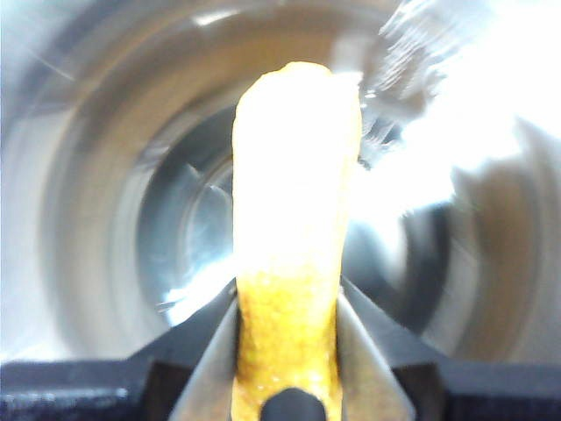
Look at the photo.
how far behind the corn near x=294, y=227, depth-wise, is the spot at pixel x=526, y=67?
Depth difference is 8.6 cm.
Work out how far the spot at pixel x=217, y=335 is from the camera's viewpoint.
About 9.4 cm from the camera.
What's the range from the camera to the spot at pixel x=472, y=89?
20.7 cm from the camera.
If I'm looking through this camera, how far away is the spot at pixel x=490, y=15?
The depth is 18.1 cm.
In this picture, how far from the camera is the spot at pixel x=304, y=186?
Close to 10.2 cm.
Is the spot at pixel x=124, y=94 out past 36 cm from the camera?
no
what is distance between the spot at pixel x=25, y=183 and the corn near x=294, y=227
It's about 14.3 cm.
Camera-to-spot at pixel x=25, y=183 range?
Close to 17.9 cm.
